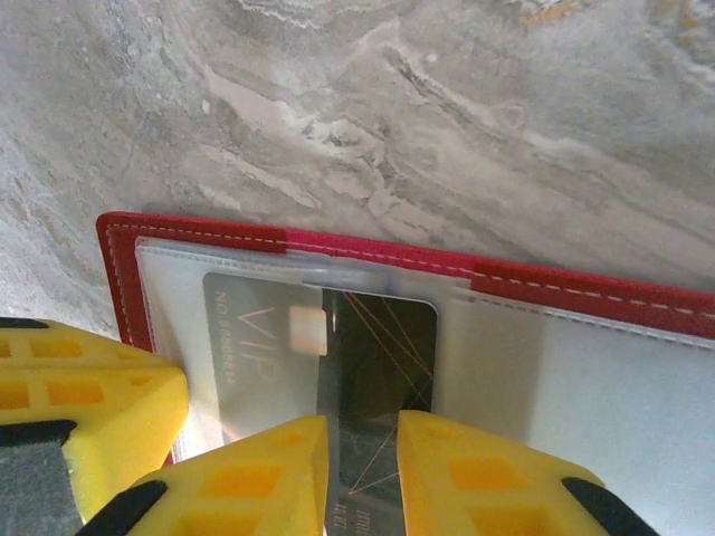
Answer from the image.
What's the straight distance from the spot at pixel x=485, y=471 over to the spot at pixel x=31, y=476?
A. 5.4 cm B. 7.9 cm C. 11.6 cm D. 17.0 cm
B
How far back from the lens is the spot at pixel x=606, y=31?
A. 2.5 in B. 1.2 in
A
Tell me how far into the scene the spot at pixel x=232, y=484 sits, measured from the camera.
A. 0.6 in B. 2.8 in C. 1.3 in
B
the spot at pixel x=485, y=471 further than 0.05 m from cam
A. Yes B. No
A
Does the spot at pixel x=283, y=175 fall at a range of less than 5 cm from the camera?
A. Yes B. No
B
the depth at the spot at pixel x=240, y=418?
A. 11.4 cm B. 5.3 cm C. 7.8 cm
A
